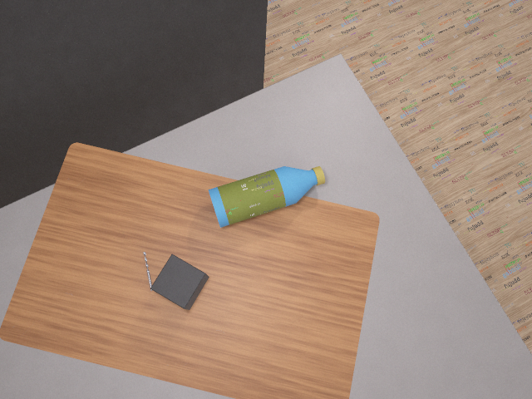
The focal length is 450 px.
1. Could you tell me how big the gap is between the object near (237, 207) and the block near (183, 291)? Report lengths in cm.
7
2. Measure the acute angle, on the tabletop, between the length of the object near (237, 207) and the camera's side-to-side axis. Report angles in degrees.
19
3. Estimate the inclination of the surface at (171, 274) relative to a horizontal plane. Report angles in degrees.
0
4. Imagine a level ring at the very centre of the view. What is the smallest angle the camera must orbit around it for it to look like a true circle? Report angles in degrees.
15
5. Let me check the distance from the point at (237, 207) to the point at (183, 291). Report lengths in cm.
15
